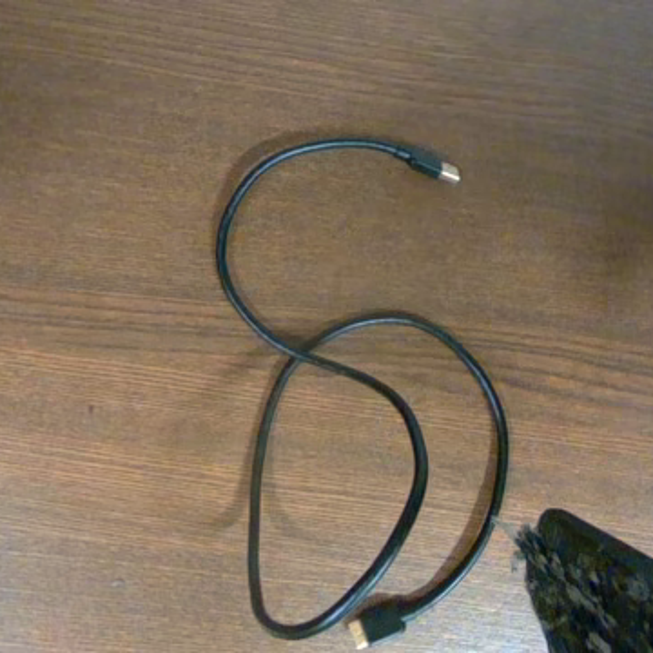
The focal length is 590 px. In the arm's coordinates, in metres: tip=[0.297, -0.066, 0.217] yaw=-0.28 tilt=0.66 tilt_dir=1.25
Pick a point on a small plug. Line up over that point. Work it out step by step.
Small plug: pixel (378, 624)
Going straight down, the gripper lands at: (245, 476)
Gap right in the picture ≈ 0.069 m
Gap up in the picture ≈ -0.075 m
Picture right, in the arm's axes = (cos(yaw), sin(yaw)) = (cos(-0.28), sin(-0.28)) = (0.961, -0.276)
Picture up, in the arm's axes = (-sin(yaw), cos(yaw)) = (0.276, 0.961)
Move = gap right · picture right + gap up · picture up = 0.069 · (0.961, -0.276) + (-0.075) · (0.276, 0.961) = (0.046, -0.091) m
Goal = tip + move = (0.297, -0.066) + (0.046, -0.091) = (0.343, -0.157) m
Distance to move = √(0.046² + (-0.091)²) = 0.102 m
Already lined up (within 0.02 m)? 0.102 ≥ 0.02, so no
